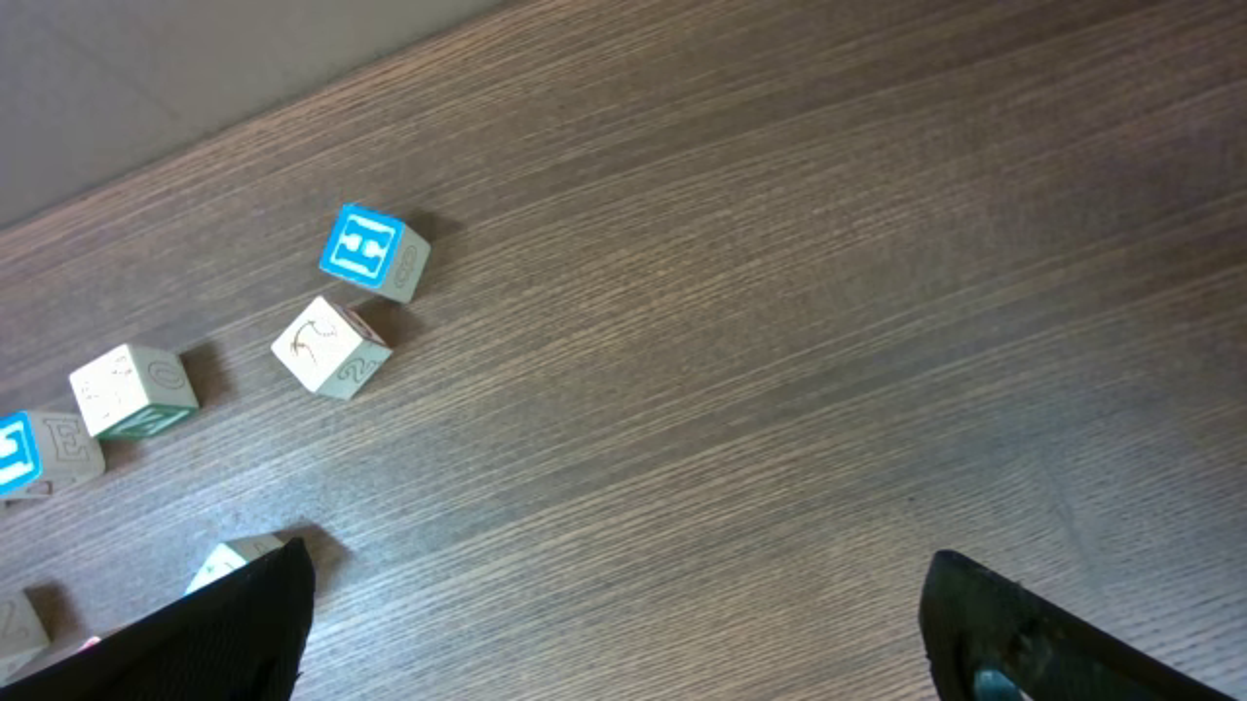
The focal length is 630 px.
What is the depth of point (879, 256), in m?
0.274
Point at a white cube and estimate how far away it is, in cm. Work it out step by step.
Pixel: (332, 349)
Edge pixels: (299, 319), (362, 382)
Span in pixels = √((362 − 299)² + (382 − 319)²) = 89 px
Actual span ≈ 3.7 cm
Distance from the camera = focal length × actual span ÷ span in pixels = 630 × 3.7 ÷ 89 = 26.2 cm
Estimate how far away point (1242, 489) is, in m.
0.245
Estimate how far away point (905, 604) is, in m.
0.250
